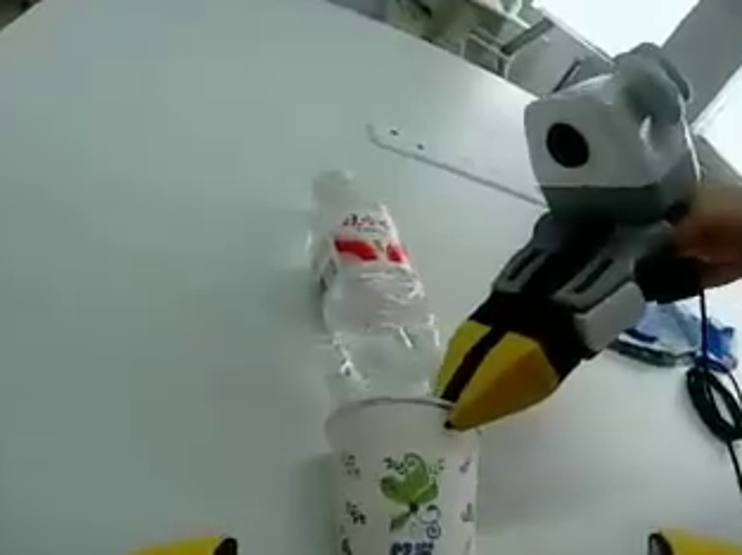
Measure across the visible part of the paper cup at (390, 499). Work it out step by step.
Real size ≈ 5.7 cm
Opposite edges: (337, 499), (475, 499)
Size in the image = 475 - 337 = 138 px
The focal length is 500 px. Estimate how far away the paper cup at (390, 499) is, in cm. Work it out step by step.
Depth = focal length * real size / size in the image = 500 * 5.7 / 138 = 20.7 cm
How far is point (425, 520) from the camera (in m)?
0.184
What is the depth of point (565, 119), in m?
0.214
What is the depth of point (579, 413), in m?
0.378
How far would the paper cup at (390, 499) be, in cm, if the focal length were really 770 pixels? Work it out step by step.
Depth = focal length * real size / size in the image = 770 * 5.7 / 138 = 31.8 cm
